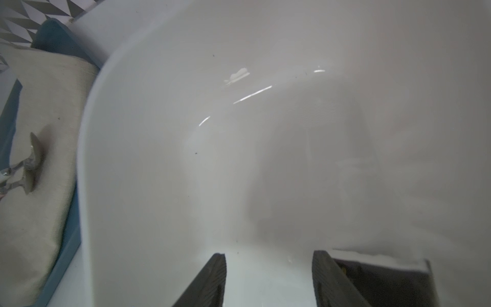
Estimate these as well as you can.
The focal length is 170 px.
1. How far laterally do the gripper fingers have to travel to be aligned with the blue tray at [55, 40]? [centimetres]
Left: 24.2 centimetres
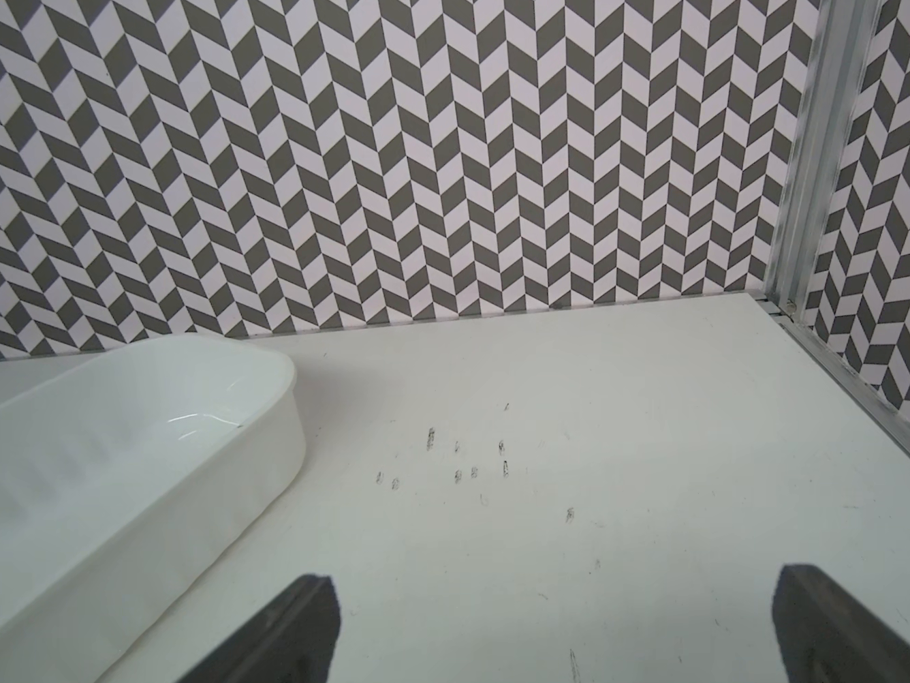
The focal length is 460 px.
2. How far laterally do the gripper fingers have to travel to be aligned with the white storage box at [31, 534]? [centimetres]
Left: 29.2 centimetres
